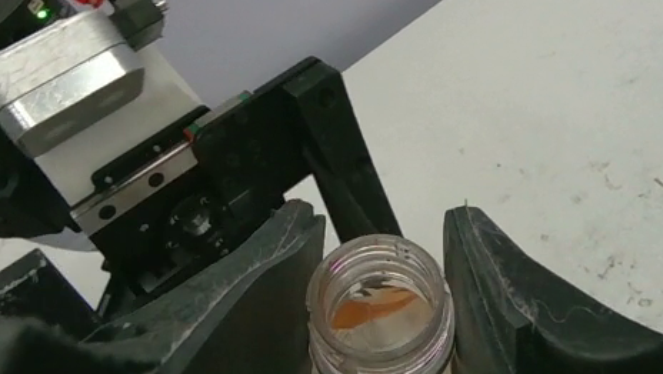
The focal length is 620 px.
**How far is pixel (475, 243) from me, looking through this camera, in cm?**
11 cm

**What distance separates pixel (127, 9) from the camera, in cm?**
20 cm

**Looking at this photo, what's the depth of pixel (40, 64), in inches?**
8 in

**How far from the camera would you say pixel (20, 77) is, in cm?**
20 cm

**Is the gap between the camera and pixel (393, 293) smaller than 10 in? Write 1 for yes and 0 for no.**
1

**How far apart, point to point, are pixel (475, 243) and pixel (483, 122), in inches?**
22 in

